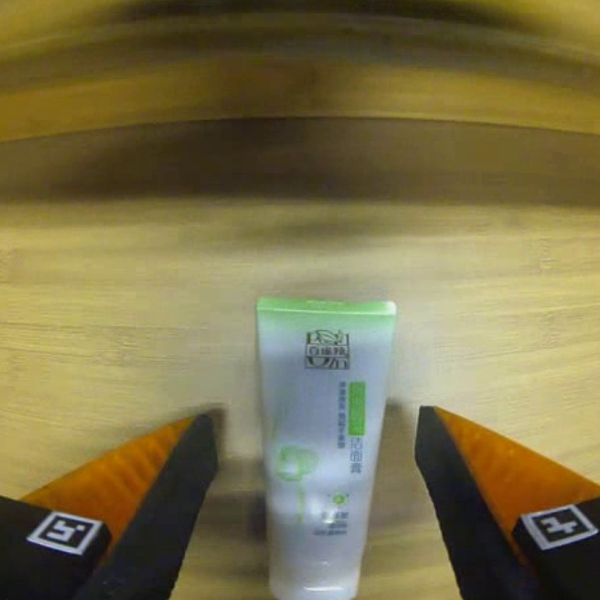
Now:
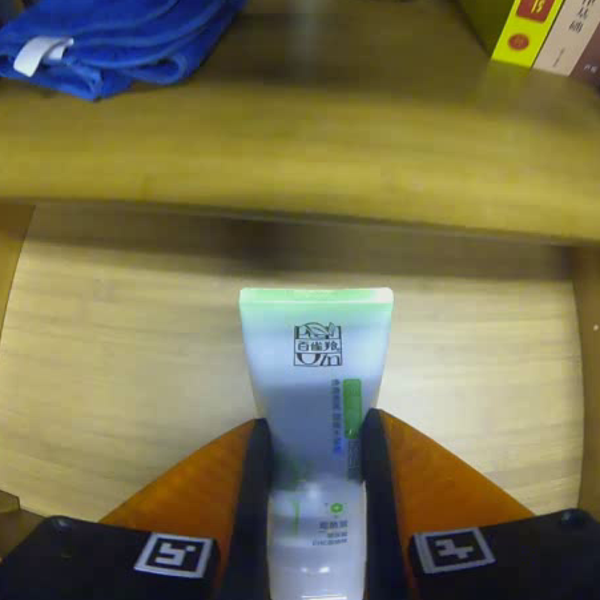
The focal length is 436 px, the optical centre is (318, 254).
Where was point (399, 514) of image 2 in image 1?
on the gripper
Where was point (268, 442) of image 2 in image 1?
on the gripper
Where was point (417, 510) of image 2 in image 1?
on the gripper
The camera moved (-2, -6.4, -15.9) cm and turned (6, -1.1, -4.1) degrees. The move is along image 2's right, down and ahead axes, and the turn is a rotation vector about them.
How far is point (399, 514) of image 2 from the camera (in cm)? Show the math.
Match in image 1: it moves with the camera, so can't triangulate
Depth by eye: about 7.3 cm
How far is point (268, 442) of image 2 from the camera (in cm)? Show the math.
Match in image 1: it moves with the camera, so can't triangulate
Depth by eye: about 11.8 cm
